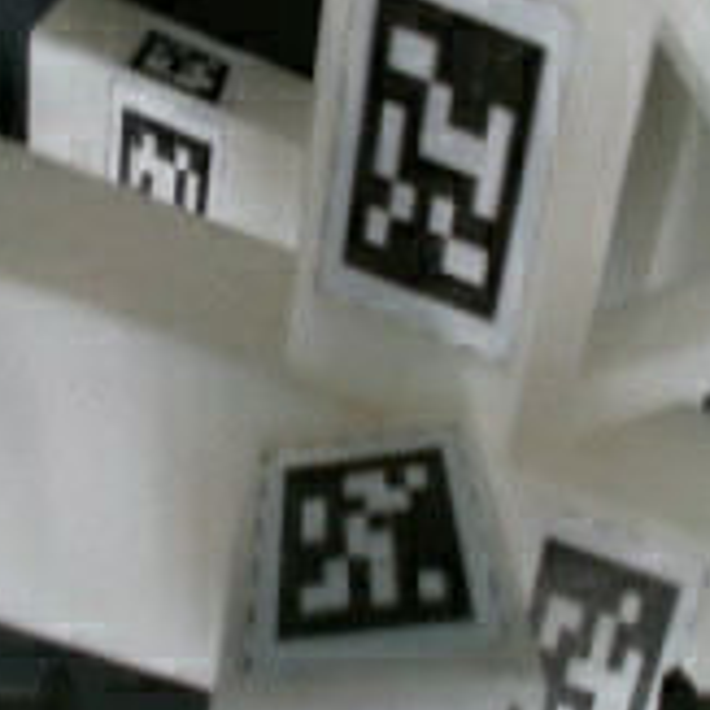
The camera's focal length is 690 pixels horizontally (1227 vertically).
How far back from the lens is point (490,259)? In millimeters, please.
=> 86 mm
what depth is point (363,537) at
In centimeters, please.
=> 7.6 cm
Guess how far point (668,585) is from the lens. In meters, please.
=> 0.097 m
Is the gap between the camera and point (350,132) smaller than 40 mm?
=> No
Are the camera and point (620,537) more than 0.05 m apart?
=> Yes
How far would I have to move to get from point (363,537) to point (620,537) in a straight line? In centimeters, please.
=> 4.0 cm
